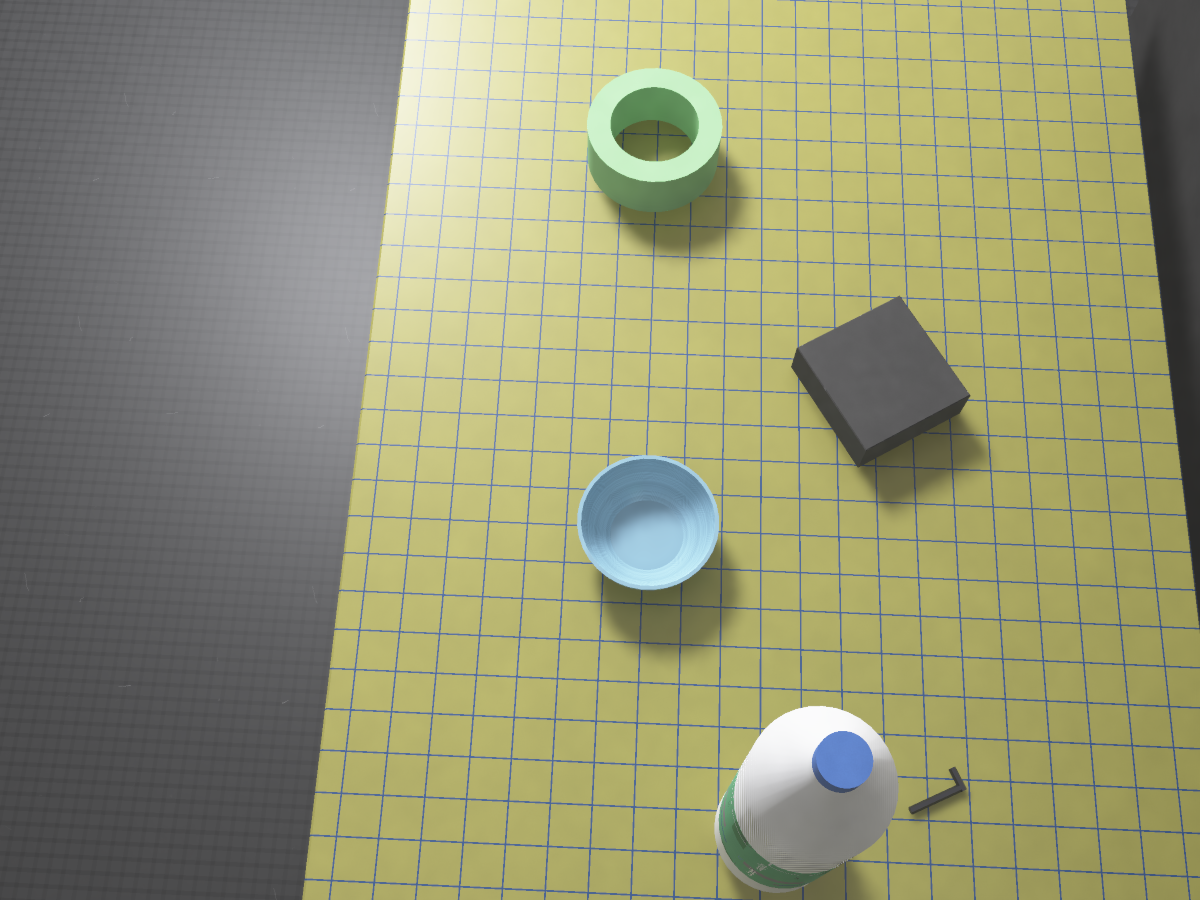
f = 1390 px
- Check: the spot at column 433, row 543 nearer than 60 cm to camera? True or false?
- false
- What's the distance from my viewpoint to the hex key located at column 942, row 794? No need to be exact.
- roughly 102 cm
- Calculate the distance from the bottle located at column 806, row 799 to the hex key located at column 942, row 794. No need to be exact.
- roughly 31 cm
